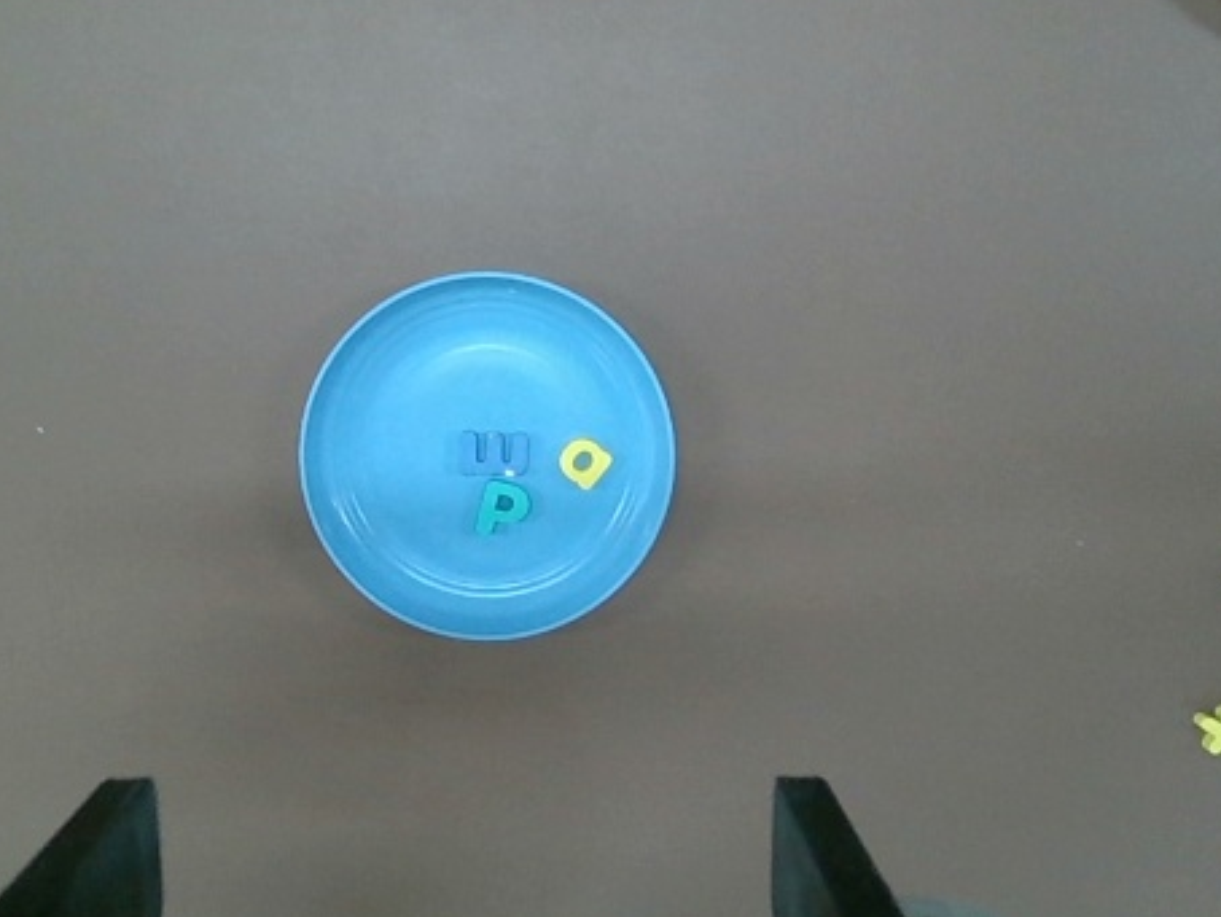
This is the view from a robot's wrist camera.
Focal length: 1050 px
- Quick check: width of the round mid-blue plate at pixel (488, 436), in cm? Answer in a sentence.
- The span of the round mid-blue plate at pixel (488, 436) from edge to edge is 19.6 centimetres.
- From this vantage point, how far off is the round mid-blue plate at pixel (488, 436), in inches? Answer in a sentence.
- Along the camera's viewing axis, the round mid-blue plate at pixel (488, 436) is 22.3 inches out.
